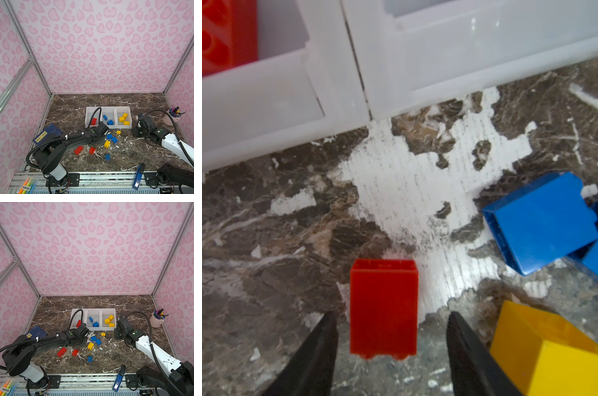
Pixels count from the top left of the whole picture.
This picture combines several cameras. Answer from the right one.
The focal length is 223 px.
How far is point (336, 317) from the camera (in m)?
0.119
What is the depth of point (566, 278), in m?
0.118
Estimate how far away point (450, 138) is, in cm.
11.4
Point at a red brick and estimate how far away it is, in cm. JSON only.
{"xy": [383, 309], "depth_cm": 10.3}
